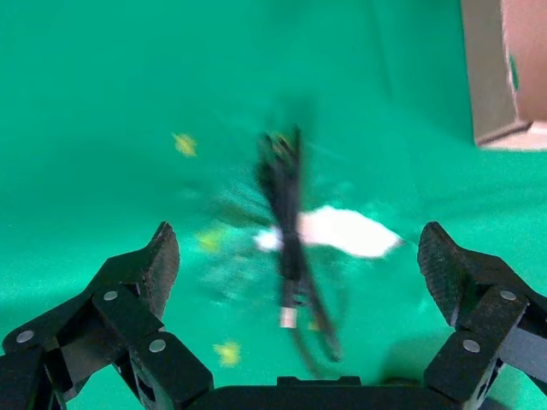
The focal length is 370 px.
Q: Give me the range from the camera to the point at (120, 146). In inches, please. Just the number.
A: 9.6
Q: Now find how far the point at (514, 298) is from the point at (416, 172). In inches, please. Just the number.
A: 7.7
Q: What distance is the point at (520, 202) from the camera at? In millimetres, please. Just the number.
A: 290
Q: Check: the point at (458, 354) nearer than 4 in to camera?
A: Yes
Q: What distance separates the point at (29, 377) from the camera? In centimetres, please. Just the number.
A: 7.4
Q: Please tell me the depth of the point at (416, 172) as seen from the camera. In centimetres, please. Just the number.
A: 27.8
